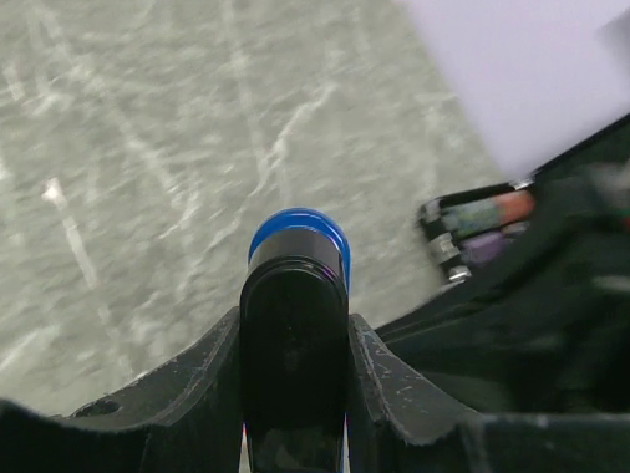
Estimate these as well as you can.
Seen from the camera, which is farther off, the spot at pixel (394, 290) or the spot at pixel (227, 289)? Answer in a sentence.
The spot at pixel (394, 290) sits farther back.

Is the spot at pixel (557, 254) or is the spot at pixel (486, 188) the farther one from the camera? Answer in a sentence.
The spot at pixel (486, 188) is deeper.

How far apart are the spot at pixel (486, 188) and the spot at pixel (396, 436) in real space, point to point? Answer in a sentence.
The distance is about 61.5 centimetres.

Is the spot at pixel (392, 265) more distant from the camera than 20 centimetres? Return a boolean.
true

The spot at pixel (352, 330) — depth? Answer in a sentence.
I'd estimate 12.5 centimetres.

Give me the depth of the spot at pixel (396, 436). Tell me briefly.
Around 6.0 centimetres.

